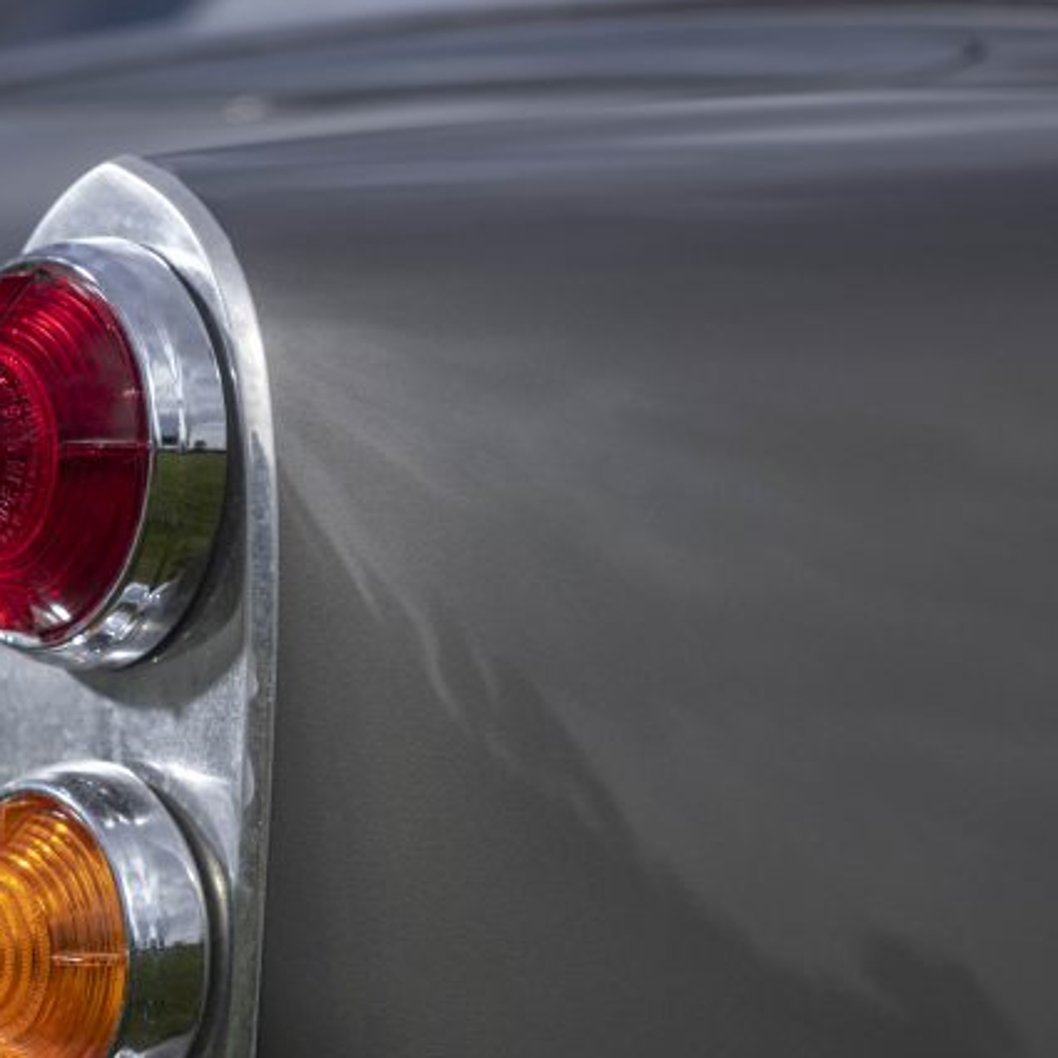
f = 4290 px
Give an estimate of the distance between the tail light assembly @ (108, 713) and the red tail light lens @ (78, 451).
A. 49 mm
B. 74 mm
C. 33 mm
B. 74 mm
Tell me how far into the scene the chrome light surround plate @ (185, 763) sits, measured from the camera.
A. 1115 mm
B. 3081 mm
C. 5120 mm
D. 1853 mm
A. 1115 mm
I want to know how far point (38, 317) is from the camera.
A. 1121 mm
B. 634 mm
A. 1121 mm
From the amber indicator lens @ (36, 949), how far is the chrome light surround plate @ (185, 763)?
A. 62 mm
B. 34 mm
A. 62 mm
